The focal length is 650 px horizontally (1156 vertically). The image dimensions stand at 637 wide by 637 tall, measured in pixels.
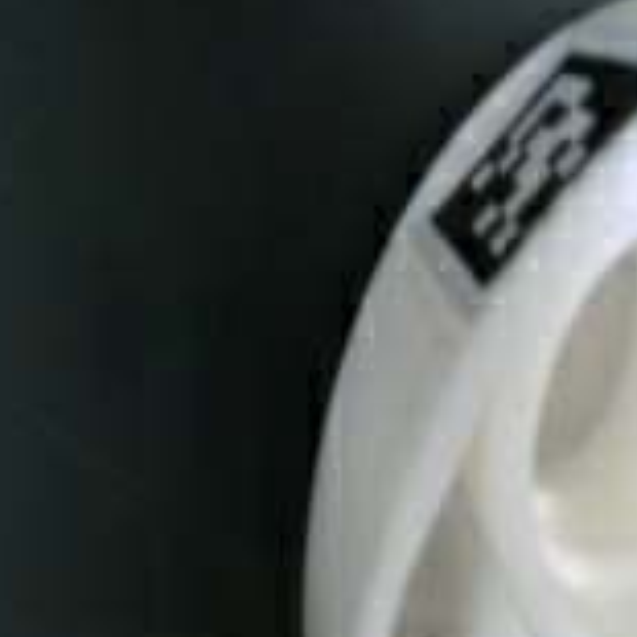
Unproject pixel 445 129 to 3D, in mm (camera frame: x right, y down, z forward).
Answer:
(17, -14, 88)

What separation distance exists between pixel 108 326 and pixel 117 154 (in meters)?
0.01

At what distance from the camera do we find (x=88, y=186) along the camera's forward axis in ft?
0.28

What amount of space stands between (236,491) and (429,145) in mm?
38

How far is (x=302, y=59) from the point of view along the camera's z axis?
85mm

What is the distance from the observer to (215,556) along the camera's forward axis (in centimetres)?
9.3

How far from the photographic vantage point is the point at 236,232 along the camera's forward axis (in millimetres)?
87

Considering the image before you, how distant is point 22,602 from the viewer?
3.60 inches

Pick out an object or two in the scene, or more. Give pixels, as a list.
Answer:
- seat [495, 445]
- black-and-white tag [556, 145]

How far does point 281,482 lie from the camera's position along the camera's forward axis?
3.65 inches

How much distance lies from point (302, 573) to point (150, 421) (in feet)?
0.08

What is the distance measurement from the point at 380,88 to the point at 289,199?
1.4cm

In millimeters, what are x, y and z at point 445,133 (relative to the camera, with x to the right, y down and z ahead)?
(17, -14, 88)

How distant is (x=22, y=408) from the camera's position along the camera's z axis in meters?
0.09

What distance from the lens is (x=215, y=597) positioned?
9.4cm
